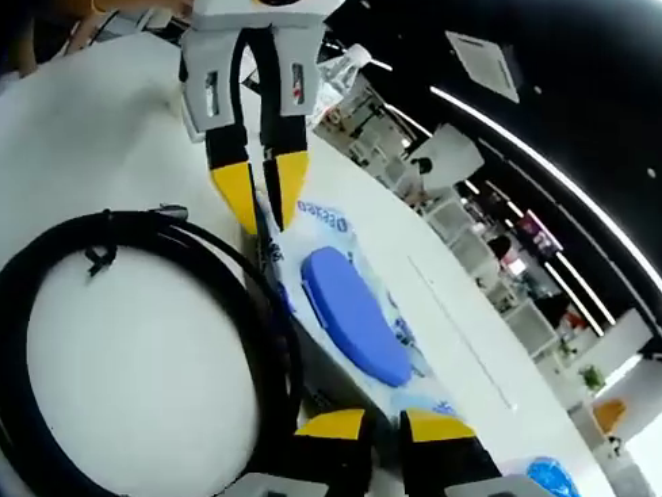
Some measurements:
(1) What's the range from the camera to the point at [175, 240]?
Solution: about 0.122 metres
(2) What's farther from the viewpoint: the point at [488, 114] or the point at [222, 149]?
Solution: the point at [488, 114]
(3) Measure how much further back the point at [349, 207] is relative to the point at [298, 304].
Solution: about 0.289 metres
